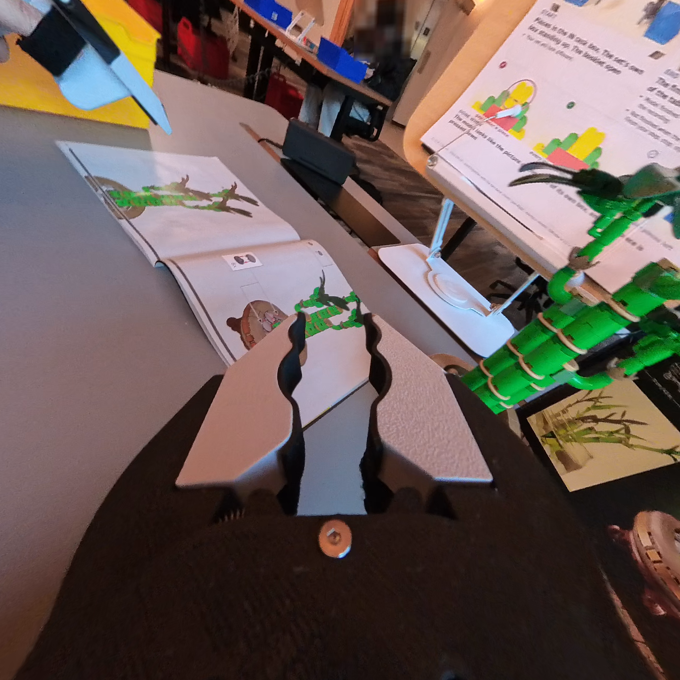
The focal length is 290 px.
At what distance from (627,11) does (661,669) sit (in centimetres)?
50.8

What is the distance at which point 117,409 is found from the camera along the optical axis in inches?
6.54

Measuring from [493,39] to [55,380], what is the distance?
0.50 meters

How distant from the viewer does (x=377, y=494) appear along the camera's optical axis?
200mm

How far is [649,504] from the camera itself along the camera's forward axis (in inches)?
7.57

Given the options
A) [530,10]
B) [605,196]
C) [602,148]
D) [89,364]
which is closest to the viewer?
[605,196]

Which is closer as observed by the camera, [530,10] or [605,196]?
[605,196]

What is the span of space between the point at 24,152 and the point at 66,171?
3.5cm

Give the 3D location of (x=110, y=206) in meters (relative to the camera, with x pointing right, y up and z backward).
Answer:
(-0.212, 0.123, -0.263)

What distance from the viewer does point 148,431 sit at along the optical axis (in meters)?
0.17

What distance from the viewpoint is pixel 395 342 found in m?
0.11

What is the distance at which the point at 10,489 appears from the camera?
12.9cm

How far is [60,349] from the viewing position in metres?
0.17

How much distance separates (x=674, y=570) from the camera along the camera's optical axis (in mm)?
179

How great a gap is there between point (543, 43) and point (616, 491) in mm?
415

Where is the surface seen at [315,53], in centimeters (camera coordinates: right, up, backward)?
(-17.1, 196.1, -195.4)

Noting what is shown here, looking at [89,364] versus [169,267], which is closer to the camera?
[89,364]
